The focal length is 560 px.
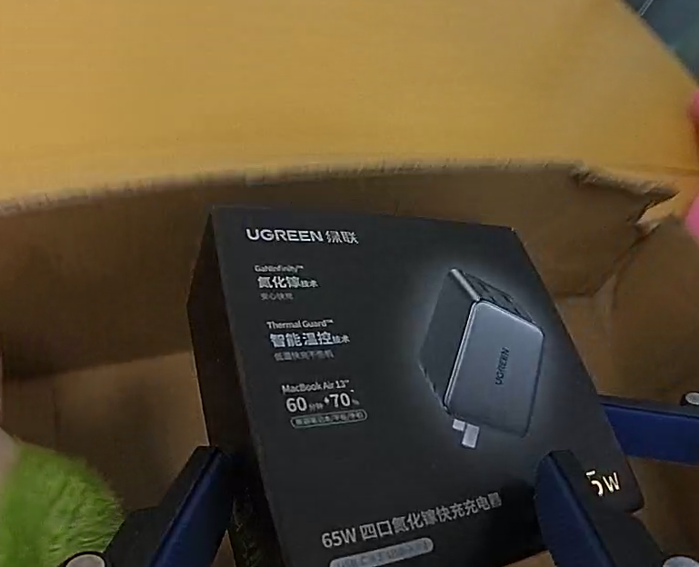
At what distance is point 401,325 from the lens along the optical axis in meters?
0.129

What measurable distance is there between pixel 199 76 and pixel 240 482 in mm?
266

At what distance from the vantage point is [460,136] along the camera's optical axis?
1.141 ft

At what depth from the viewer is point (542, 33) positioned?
19.61 inches

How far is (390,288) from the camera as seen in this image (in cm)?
13.3

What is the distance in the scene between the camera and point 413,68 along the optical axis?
379 mm

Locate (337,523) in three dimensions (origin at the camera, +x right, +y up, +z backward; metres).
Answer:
(-0.003, -0.045, -0.099)

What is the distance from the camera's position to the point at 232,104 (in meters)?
0.303

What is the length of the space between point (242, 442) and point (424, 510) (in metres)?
0.039

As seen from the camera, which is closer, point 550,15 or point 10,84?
point 10,84

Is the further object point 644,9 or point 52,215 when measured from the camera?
point 644,9

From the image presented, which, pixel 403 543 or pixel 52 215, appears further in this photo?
pixel 52 215

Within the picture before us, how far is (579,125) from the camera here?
41.2 centimetres

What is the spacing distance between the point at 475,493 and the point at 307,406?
4.1 centimetres

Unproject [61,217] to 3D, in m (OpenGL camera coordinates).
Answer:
(-0.083, 0.020, -0.146)

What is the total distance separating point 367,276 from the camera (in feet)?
0.435

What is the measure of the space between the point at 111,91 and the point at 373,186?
188 millimetres

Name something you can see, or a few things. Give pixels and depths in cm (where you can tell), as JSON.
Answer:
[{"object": "yellow table", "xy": [107, 43], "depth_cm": 30.5}, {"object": "black UGREEN charger box", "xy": [380, 406], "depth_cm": 11.6}, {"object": "open cardboard box", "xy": [398, 202]}, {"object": "green plush", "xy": [44, 515]}]
